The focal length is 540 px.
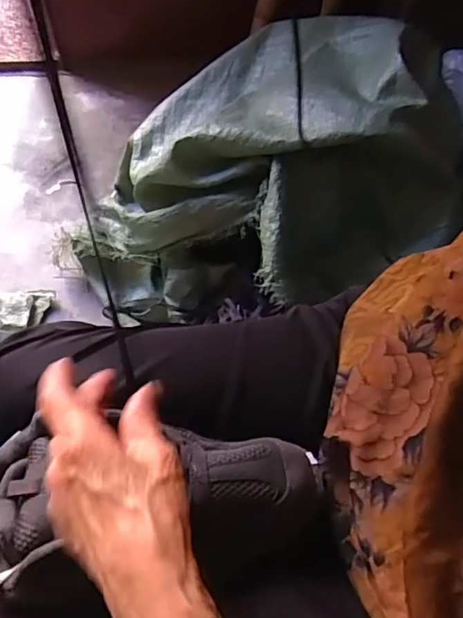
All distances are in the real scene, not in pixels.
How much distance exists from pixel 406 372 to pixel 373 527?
0.102 meters

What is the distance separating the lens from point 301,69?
872 mm

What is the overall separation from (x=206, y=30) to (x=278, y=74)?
0.659 meters

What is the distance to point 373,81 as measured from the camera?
80.6 centimetres

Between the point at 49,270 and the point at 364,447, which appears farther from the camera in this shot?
the point at 49,270

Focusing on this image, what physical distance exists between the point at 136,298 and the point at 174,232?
0.487ft

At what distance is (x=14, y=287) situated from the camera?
100.8 centimetres

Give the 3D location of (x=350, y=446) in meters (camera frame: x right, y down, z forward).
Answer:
(0.080, 0.092, 0.378)

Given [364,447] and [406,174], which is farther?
[406,174]

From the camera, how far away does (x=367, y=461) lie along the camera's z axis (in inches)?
14.63

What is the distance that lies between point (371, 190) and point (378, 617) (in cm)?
62.9

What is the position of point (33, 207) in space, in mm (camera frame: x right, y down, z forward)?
(-409, -211, 1078)

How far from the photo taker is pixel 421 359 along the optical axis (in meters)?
0.353

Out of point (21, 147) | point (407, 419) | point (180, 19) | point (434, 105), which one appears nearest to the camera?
point (407, 419)

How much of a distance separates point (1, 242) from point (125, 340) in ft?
2.331

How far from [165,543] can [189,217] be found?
65.5cm

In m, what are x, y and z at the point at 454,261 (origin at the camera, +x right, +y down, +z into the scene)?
(0.136, -0.030, 0.338)

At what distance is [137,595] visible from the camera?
24.0cm

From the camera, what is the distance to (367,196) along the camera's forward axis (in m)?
0.857

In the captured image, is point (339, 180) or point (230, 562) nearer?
point (230, 562)

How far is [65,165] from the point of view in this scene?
1.167m

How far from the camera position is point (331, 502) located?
0.398 meters

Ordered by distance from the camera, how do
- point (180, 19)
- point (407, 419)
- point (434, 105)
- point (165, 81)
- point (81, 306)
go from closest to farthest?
point (407, 419), point (434, 105), point (81, 306), point (180, 19), point (165, 81)
